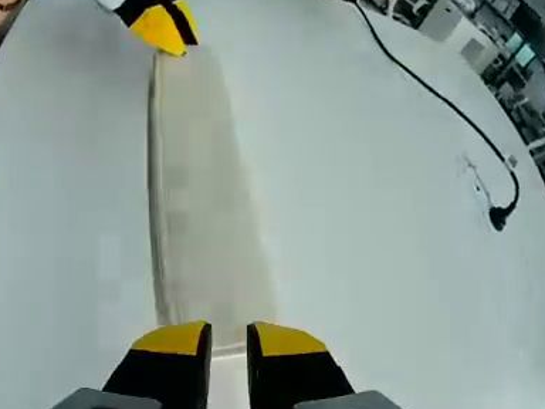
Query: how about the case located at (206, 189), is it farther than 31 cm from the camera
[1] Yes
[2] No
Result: [2]
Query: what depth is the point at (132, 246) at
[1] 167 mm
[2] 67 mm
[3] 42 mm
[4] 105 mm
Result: [1]
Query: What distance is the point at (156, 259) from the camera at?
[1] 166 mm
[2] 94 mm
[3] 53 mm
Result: [1]
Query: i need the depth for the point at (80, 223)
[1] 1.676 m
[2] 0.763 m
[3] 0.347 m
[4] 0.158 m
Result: [4]
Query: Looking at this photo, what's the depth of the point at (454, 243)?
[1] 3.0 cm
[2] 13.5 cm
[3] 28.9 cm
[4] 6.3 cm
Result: [3]
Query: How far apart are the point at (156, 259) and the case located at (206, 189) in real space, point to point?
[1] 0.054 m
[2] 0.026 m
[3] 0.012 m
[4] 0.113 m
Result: [1]
